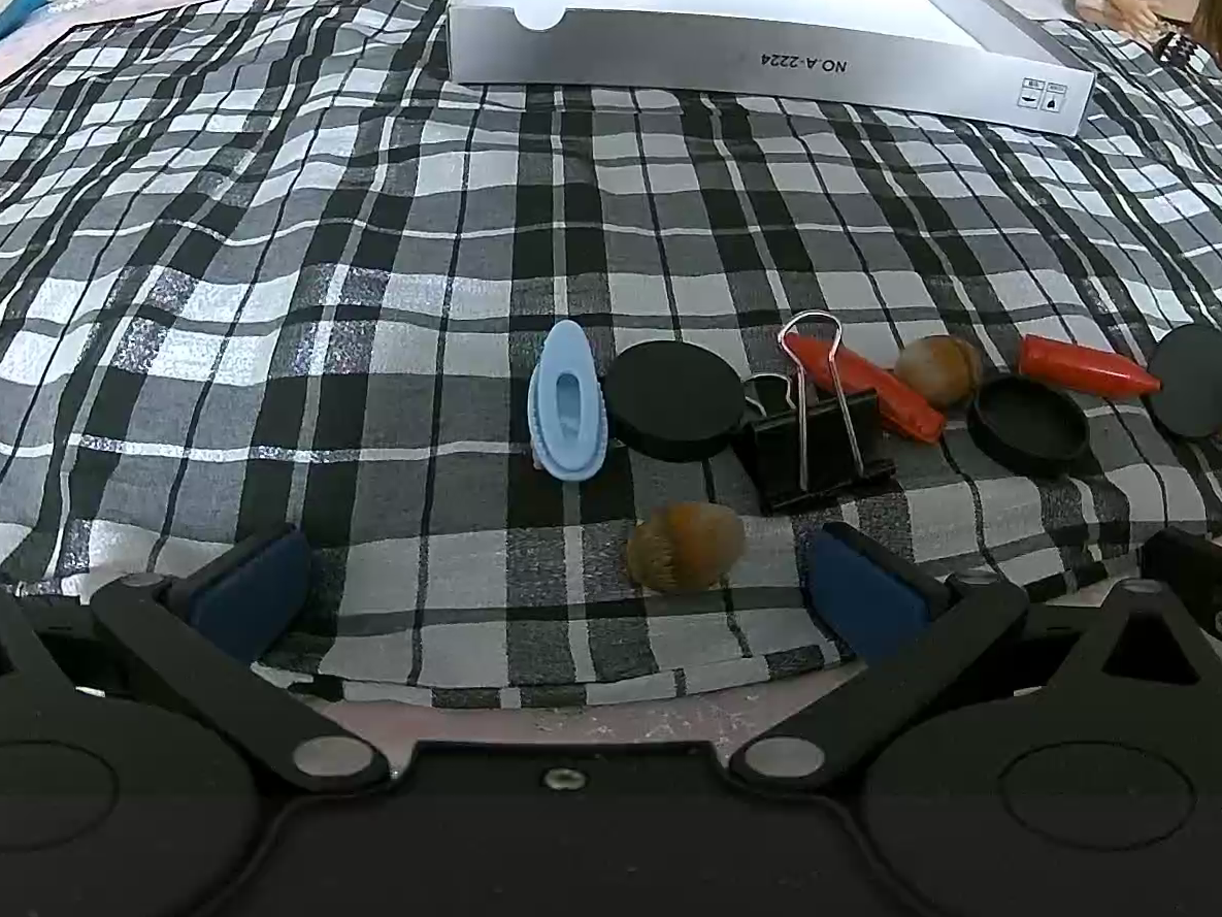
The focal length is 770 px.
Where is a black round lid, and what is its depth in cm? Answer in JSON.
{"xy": [673, 398], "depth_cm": 17.0}
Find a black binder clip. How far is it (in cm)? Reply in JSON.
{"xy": [800, 454], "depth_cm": 15.7}
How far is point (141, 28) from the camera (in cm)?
39.8
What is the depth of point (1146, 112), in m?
0.316
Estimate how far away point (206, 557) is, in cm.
14.4
